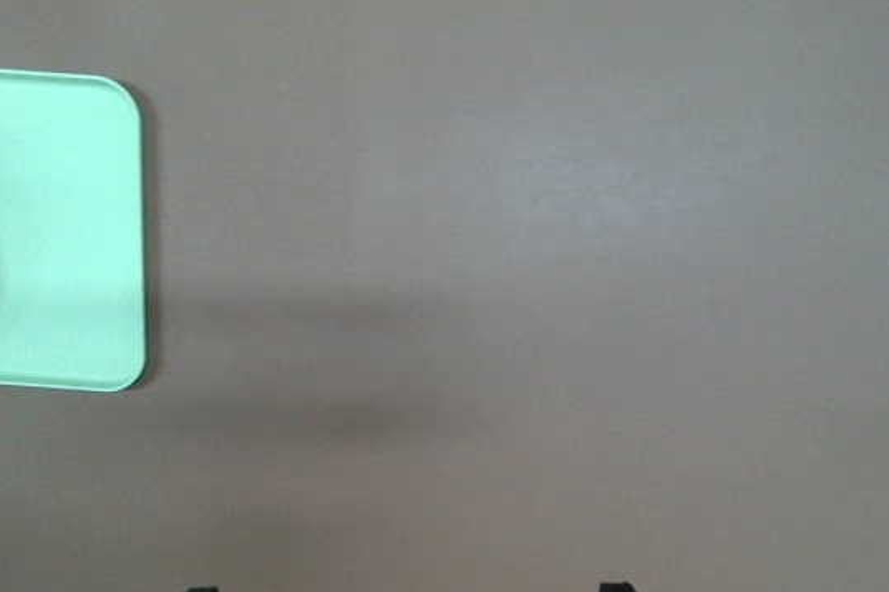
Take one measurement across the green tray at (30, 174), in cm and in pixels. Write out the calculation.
Actual span: about 26.8 cm
Opposite edges: (32, 72), (32, 385)
Apparent span = 385 - 72 = 313 px
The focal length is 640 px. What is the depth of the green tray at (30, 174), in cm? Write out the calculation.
Depth = focal length * actual span / apparent span = 640 * 26.8 / 313 = 54.8 cm
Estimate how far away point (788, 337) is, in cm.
55.5
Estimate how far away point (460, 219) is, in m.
0.543
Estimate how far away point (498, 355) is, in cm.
56.5
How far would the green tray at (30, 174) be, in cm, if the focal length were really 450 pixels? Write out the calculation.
Depth = focal length * actual span / apparent span = 450 * 26.8 / 313 = 38.5 cm
